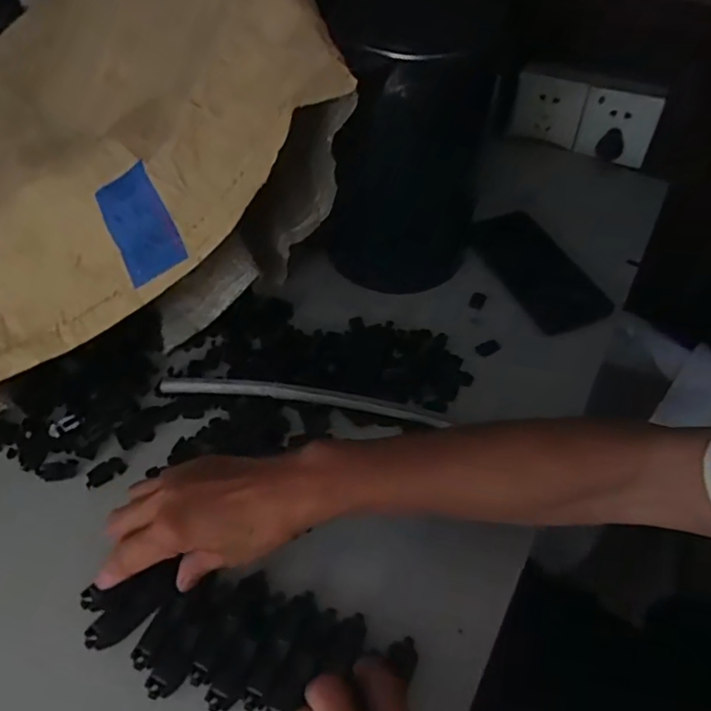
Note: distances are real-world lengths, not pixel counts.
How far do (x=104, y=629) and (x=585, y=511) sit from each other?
1.034ft

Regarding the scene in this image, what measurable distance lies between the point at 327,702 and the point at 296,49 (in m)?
0.41

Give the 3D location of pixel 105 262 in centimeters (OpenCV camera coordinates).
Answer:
(-20.1, -7.4, 48.1)

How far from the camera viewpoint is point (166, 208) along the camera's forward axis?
0.47m

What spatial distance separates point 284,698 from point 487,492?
6.83 inches

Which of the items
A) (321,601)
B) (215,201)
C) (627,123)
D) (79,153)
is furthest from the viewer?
(627,123)

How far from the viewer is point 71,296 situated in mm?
486

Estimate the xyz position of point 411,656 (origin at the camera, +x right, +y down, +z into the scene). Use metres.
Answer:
(0.035, 0.191, 0.380)

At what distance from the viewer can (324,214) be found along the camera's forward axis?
0.52 m

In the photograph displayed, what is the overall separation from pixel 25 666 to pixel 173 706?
0.10 metres

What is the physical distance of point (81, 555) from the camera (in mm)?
418

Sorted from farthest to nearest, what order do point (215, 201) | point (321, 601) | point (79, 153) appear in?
1. point (79, 153)
2. point (215, 201)
3. point (321, 601)

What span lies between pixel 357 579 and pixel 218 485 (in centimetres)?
12.7

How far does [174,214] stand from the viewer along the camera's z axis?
471 mm

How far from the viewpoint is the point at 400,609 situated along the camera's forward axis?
1.332 feet

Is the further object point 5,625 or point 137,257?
point 137,257

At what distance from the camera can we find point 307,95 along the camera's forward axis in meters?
0.41

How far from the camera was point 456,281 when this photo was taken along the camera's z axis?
605 millimetres

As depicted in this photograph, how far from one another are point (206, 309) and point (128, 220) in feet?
0.33

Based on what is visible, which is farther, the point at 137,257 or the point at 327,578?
the point at 137,257

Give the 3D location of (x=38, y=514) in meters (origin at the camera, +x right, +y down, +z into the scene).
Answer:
(-0.233, 0.117, 0.441)

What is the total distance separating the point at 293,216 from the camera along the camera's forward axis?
53.9 cm
